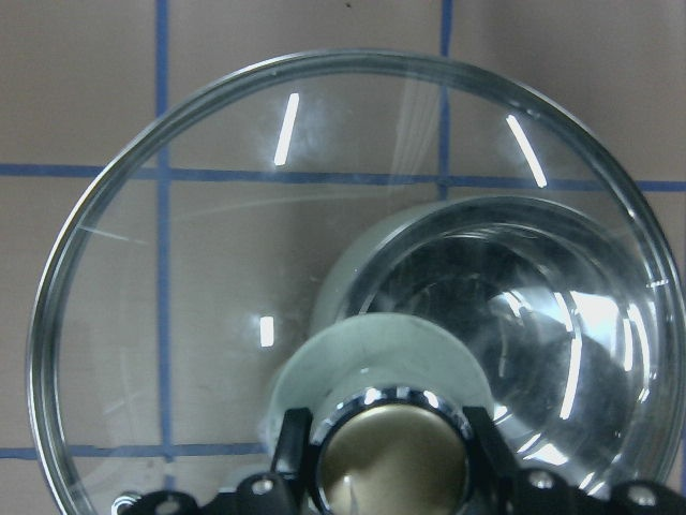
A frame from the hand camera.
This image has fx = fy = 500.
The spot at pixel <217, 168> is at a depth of 42.4 cm.
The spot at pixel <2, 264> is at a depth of 41.1 cm.
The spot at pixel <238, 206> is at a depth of 42.7 cm.
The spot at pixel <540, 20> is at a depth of 44.4 cm.
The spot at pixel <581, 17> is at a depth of 44.7 cm.
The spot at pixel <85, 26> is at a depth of 41.0 cm.
